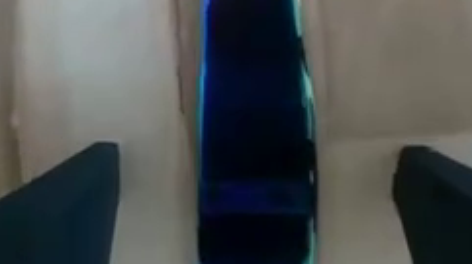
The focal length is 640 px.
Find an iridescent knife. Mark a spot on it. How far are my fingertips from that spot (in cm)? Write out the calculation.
Where the fingertips would meet: pixel (252, 170), depth ≈ 11.0 cm
Iridescent knife: pixel (255, 173), depth ≈ 10.4 cm
Forward = object depth − fingertip depth = 10.4 − 11.0 = -0.6 cm
Right of the fingertips ≈ 0.0 cm
Down from the fingertips ≈ 0.0 cm
Total distance = √(forward² + right² + down²) = √((-0.6)² + 0.0² + 0.0²) = 0.6 cm
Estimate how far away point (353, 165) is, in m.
0.105
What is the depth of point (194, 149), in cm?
10.6
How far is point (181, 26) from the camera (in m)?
0.105
